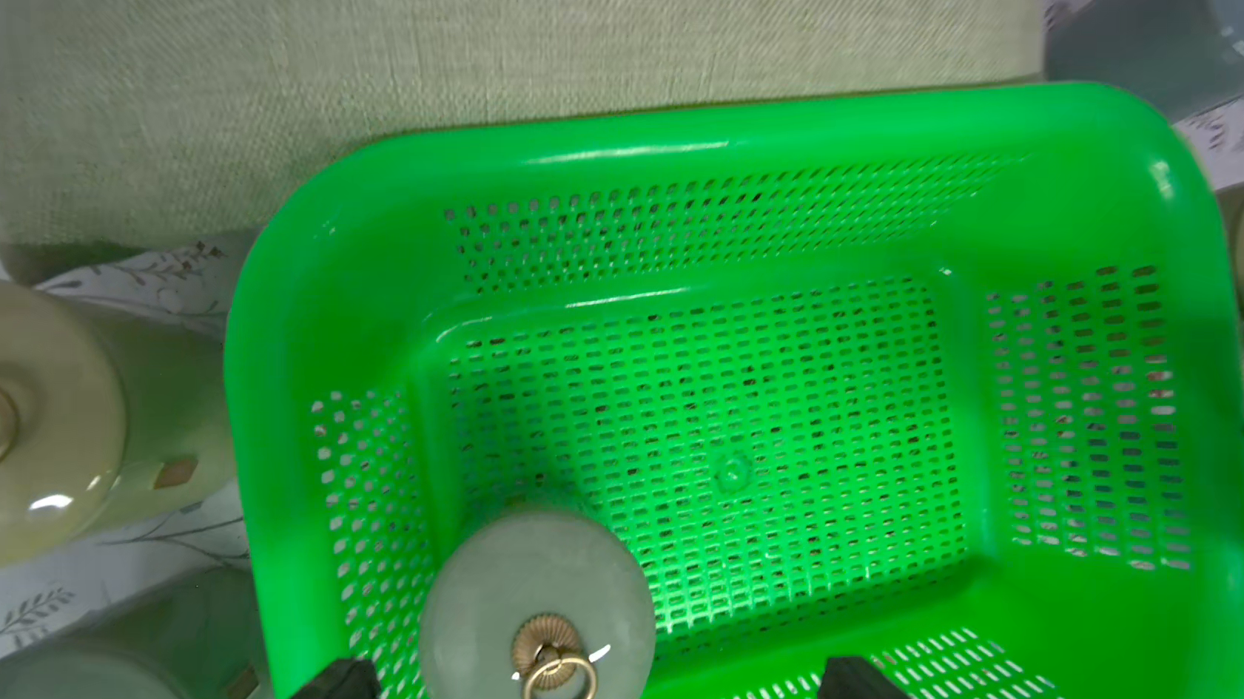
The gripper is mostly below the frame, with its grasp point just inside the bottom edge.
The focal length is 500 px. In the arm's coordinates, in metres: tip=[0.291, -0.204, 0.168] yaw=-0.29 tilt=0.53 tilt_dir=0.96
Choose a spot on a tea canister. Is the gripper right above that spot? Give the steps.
Tea canister: pixel (536, 632)
Spot straight below the gripper: (575, 573)
Gap right in the picture ≈ -0.013 m
Gap up in the picture ≈ -0.015 m
Picture right, in the arm's axes = (cos(yaw), sin(yaw)) = (cos(-0.29), sin(-0.29)) = (0.958, -0.286)
Picture up, in the arm's axes = (-sin(yaw), cos(yaw)) = (0.286, 0.958)
Move = gap right · picture right + gap up · picture up = -0.013 · (0.958, -0.286) + (-0.015) · (0.286, 0.958) = (-0.017, -0.011) m
Target = tip + move = (0.291, -0.204) + (-0.017, -0.011) = (0.274, -0.215) m
Length of the move = √((-0.017)² + (-0.011)²) = 0.02025 m
Lined up (within 0.02 m)? 0.02025 ≥ 0.02, so no
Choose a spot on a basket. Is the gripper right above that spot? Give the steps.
Basket: pixel (781, 129)
Spot straight below the gripper: (575, 573)
Gap right in the picture ≈ 0.072 m
Gap up in the picture ≈ 0.143 m
Picture right, in the arm's axes = (cos(yaw), sin(yaw)) = (cos(-0.29), sin(-0.29)) = (0.958, -0.286)
Picture up, in the arm's axes = (-sin(yaw), cos(yaw)) = (0.286, 0.958)
Move = gap right · picture right + gap up · picture up = 0.072 · (0.958, -0.286) + 0.143 · (0.286, 0.958) = (0.110, 0.116) m
Target = tip + move = (0.291, -0.204) + (0.110, 0.116) = (0.401, -0.088) m
Length of the move = √(0.110² + 0.116²) = 0.160 m
Lined up (within 0.02 m)? 0.160 ≥ 0.02, so no
